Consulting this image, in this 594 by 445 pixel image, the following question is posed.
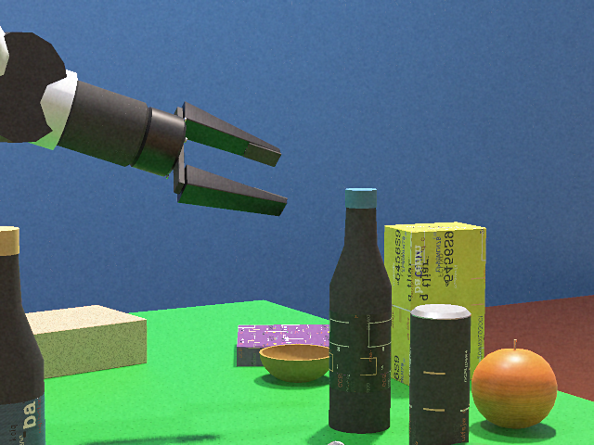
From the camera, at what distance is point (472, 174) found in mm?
5606

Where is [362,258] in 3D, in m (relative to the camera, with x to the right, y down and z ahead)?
(0.062, 0.034, 1.172)

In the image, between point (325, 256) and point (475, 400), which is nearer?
point (475, 400)

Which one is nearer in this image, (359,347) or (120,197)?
(359,347)

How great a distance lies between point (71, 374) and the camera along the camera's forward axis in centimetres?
141.7

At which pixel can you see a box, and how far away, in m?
[88, 339], 1.427 m

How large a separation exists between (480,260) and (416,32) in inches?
161.27

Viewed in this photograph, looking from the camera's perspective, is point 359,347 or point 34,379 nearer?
point 34,379

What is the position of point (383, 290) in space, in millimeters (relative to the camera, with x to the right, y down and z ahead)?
(82, 65, 1173)

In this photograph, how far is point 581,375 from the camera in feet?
14.334

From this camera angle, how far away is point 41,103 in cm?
109.8

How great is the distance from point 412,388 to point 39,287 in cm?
368.8

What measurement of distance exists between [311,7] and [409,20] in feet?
1.631

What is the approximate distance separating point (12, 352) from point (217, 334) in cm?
82.2

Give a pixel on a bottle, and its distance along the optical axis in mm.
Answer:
(360, 324), 1168 mm

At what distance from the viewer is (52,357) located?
55.12 inches

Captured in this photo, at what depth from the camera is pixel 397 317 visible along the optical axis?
1.384 m

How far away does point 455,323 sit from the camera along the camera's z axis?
1.069 metres

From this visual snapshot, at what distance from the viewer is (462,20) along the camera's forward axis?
5495mm
